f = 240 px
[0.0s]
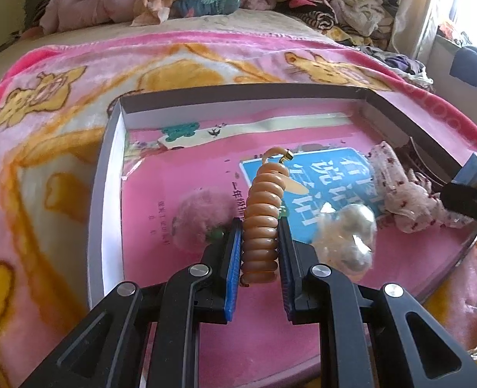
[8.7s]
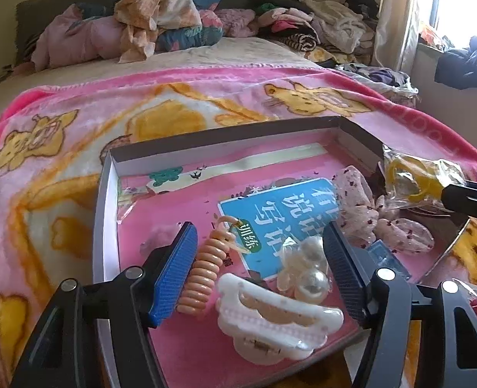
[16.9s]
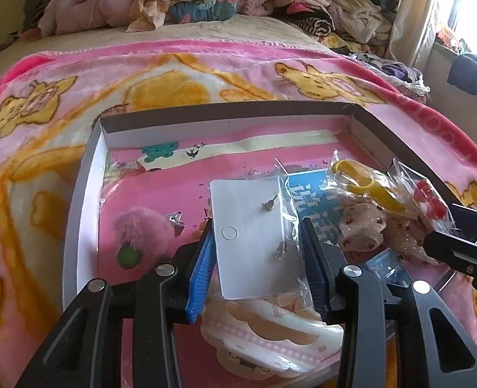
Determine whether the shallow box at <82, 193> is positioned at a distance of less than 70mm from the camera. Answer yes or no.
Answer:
No
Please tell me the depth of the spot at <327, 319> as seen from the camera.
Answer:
67mm.
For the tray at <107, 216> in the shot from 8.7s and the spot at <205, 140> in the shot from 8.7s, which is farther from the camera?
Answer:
The farther one is the spot at <205, 140> in the shot from 8.7s.
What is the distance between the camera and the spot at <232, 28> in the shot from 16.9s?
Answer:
Roughly 791mm.
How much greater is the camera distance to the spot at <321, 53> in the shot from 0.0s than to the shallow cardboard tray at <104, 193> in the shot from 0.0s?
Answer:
The gap is 339mm.
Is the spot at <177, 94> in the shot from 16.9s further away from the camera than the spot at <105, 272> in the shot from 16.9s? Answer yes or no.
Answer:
Yes
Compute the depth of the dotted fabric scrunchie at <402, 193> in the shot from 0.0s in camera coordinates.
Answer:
Close to 139mm.
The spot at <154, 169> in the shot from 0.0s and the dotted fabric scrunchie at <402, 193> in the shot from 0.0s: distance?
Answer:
Somewhere around 188mm.
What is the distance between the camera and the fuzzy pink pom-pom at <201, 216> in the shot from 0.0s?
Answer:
About 131mm.
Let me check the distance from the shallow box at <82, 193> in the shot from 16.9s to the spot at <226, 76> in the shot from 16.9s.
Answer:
About 318mm, straight-line.
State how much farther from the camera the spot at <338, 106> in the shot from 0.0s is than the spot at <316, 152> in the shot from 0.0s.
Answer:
The spot at <338, 106> in the shot from 0.0s is 57mm farther back.
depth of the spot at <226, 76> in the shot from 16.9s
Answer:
Approximately 370mm.
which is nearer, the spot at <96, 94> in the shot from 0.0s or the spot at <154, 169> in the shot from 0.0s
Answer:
The closer one is the spot at <154, 169> in the shot from 0.0s.
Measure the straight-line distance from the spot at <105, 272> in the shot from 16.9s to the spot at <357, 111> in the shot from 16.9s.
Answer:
Around 316mm, point to point.
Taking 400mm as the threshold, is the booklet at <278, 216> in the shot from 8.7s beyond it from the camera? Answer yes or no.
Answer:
No
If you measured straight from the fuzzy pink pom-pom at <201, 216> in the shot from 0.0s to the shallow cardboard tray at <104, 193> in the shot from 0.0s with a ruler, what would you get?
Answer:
Roughly 61mm.
